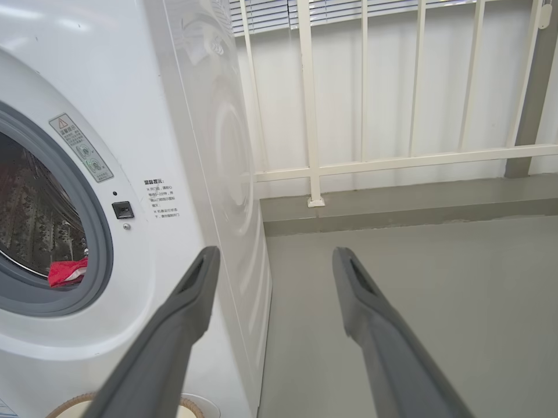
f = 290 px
Of the point at (228, 41) and the point at (146, 93), which has the smaller depth?

the point at (146, 93)

Which of the point at (140, 347) and the point at (323, 51) is at the front, depth-wise?

the point at (140, 347)

distance from camera to the point at (353, 397)? Roughly is fine.

about 57 centimetres

